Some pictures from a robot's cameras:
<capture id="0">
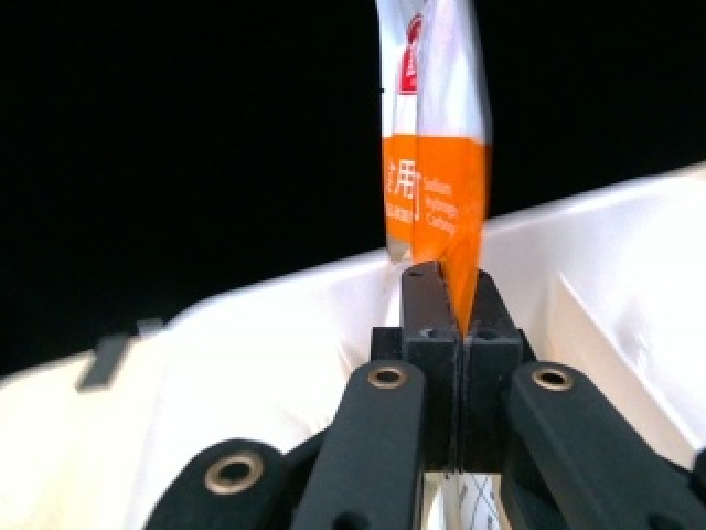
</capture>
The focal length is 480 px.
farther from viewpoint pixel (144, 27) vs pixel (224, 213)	Pixel (224, 213).
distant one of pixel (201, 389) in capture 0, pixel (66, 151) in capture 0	Pixel (66, 151) in capture 0.
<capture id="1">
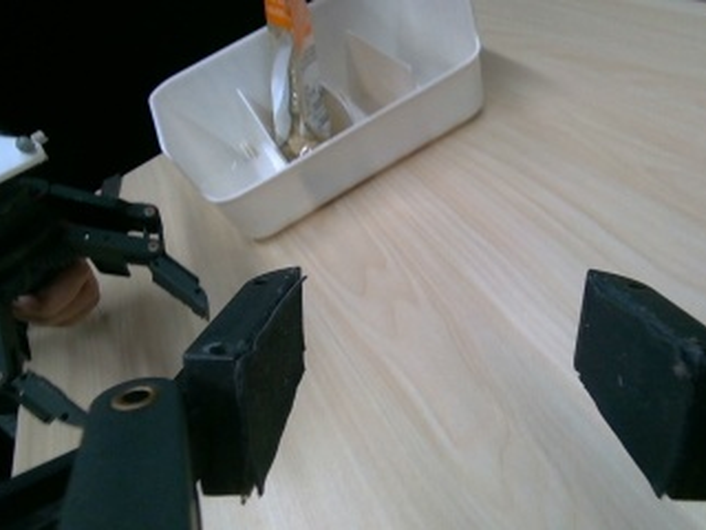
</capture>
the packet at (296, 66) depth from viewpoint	329 millimetres.
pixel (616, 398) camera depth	83 millimetres.
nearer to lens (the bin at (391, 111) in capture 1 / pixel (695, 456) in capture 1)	Pixel (695, 456) in capture 1.
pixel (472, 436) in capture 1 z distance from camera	214 millimetres.
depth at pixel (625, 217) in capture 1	258 millimetres.
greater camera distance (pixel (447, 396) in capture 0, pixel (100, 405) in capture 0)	Pixel (100, 405) in capture 0.
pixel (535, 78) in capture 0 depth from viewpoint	844 millimetres.
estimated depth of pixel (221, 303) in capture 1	342 millimetres.
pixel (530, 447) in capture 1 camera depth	201 millimetres.
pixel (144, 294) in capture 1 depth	383 millimetres.
